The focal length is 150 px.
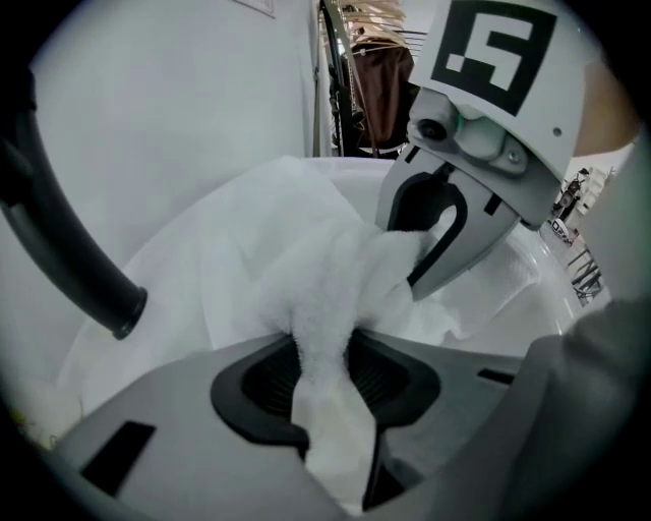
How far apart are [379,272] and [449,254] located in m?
0.047

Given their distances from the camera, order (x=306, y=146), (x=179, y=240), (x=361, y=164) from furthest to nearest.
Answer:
1. (x=306, y=146)
2. (x=361, y=164)
3. (x=179, y=240)

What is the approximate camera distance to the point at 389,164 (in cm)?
22.7

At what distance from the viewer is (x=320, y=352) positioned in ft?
0.270

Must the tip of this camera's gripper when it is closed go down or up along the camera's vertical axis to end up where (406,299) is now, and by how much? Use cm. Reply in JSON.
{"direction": "up", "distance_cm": 2.1}

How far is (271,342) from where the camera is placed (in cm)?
7.6

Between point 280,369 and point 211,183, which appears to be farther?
point 211,183

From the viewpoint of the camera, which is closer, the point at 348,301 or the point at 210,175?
the point at 348,301

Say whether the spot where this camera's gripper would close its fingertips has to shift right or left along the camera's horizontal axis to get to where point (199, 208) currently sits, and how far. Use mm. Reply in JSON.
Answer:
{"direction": "left", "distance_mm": 155}

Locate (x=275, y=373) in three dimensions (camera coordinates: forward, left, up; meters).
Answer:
(0.063, 0.023, -0.058)

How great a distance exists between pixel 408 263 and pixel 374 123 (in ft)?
3.667

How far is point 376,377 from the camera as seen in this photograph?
0.209 feet

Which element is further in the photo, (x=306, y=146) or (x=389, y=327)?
(x=306, y=146)

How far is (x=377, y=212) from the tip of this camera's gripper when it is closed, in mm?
104

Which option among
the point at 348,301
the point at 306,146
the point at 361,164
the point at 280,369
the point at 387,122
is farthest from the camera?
the point at 387,122

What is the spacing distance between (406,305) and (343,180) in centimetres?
17.9

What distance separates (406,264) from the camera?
0.102m

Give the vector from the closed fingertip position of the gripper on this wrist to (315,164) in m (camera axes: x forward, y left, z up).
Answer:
(0.137, 0.018, 0.217)

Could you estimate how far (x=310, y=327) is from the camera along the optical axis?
0.085 m

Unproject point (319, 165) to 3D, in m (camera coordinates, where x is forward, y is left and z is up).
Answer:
(0.242, 0.003, 0.158)

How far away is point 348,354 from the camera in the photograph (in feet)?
0.285

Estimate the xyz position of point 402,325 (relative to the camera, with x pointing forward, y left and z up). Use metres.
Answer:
(0.098, -0.059, -0.050)

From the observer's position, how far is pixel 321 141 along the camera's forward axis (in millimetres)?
400

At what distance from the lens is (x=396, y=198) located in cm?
11.1

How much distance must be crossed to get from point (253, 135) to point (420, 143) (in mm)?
281

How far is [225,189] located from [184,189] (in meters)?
0.056

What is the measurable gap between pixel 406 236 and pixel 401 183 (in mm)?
41
